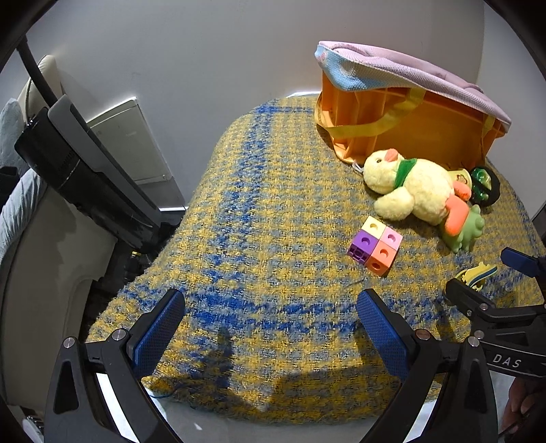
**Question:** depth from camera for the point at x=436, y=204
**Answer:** I'd estimate 6.2 inches.

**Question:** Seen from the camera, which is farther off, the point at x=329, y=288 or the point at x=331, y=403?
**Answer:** The point at x=329, y=288 is more distant.

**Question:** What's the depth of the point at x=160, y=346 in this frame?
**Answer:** It's about 3.0 inches away.

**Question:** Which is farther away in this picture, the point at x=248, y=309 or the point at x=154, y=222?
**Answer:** I think the point at x=154, y=222.

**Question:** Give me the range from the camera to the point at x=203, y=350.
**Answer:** Roughly 5.7 inches from the viewpoint.

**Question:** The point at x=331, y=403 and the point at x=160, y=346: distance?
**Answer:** Roughly 5.1 inches in a straight line.

